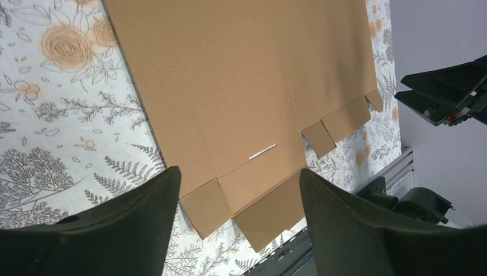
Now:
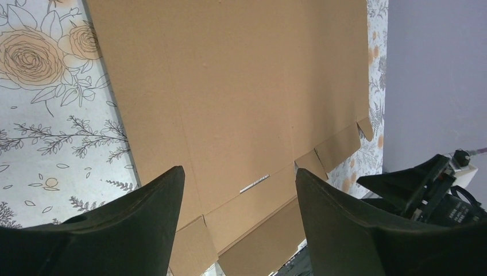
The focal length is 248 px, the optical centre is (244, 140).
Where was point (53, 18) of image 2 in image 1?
[81, 16]
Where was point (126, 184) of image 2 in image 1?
[147, 148]
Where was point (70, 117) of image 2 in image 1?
[100, 92]
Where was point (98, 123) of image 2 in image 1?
[121, 97]
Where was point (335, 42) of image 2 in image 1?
[331, 18]
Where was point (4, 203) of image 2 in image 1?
[58, 159]
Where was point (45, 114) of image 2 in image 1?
[81, 90]
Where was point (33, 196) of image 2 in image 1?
[78, 154]
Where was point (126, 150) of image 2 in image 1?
[145, 119]
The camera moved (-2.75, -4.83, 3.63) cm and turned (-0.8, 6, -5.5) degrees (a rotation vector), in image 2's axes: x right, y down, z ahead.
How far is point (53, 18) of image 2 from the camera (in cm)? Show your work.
Match in image 1: (81, 16)
Lens distortion: small
With the camera's turn undone = (81, 16) rotated by (0.8, -6, 5.5) degrees = (54, -16)
Parallax in y = -16 - 18 = -34 px
Pixels from centre = -16 - 140 = -156 px
Depth = (focal length * move down - pixels from centre * move ahead) / parallax = (248 * (-4.83) - (-156) * 3.63) / (-34) = (-1197.84 - (-566.28)) / (-34) = -631.56 / (-34) = 18.6 cm
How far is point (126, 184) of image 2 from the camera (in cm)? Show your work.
Match in image 1: (147, 148)
Lens distortion: small
With the camera's turn undone = (147, 148) rotated by (0.8, -6, 5.5) degrees = (116, 134)
Parallax in y = 134 - 184 = -50 px
Pixels from centre = 134 - 140 = -6 px
Depth = (focal length * move down - pixels from centre * move ahead) / parallax = (248 * (-4.83) - (-6) * 3.63) / (-50) = (-1197.84 - (-21.78)) / (-50) = -1176.06 / (-50) = 23.5 cm
